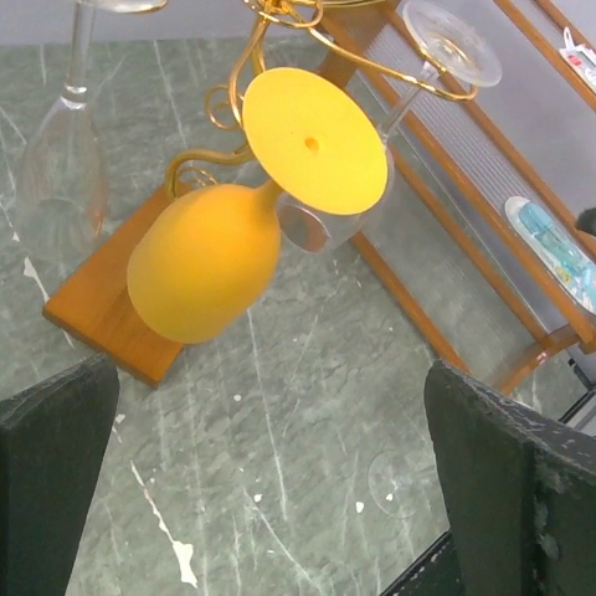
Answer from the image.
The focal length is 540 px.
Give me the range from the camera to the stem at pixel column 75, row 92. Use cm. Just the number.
27.6
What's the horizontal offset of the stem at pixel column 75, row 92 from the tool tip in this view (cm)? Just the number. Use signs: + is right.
-10.8
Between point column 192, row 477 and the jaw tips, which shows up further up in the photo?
the jaw tips
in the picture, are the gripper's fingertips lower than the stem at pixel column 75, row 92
yes
